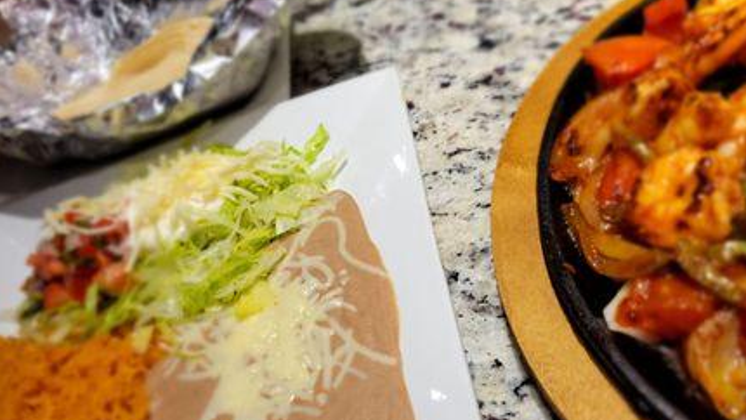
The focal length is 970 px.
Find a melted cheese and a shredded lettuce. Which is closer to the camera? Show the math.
Melted cheese: pixel (280, 346), depth ≈ 33.4 cm
Shredded lettuce: pixel (214, 243), depth ≈ 38.0 cm
Compare the depths: 33.4 < 38.0
Answer: melted cheese
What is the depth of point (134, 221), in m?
0.389
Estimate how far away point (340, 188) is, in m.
0.375
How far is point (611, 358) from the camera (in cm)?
28.2
